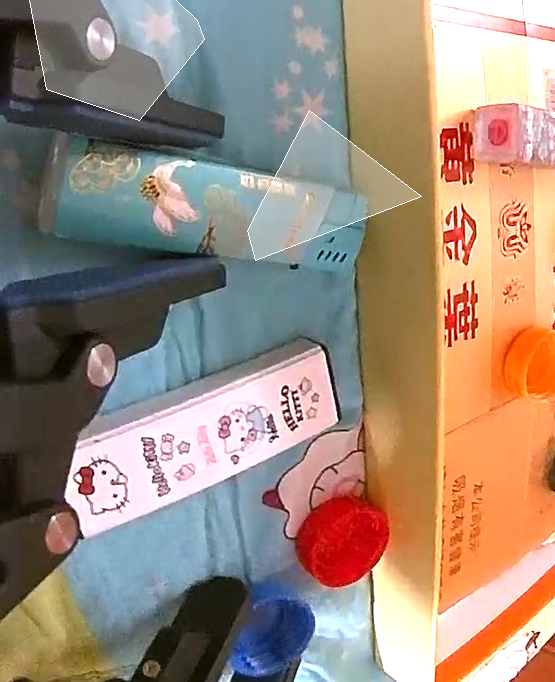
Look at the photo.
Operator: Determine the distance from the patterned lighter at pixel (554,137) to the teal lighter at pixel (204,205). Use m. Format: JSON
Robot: {"estimate_m": 0.125}
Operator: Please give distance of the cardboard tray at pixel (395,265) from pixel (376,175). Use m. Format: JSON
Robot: {"estimate_m": 0.024}
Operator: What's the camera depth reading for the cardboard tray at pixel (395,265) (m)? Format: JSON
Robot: {"estimate_m": 0.143}
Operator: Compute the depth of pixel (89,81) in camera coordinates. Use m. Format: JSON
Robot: {"estimate_m": 0.076}
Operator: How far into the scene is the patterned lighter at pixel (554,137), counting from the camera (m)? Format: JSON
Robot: {"estimate_m": 0.164}
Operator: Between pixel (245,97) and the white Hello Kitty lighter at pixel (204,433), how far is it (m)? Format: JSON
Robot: {"estimate_m": 0.082}
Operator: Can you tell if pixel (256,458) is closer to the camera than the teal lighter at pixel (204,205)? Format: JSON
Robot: {"estimate": false}
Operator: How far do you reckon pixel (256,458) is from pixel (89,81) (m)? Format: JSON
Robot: {"estimate_m": 0.100}
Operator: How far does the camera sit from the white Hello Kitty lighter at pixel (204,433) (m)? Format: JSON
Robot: {"estimate_m": 0.135}
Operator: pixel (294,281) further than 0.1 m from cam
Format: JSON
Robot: {"estimate": true}
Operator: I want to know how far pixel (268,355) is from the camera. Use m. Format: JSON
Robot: {"estimate_m": 0.146}
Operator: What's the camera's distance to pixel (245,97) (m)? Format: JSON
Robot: {"estimate_m": 0.127}
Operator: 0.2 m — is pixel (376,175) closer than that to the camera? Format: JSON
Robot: {"estimate": true}
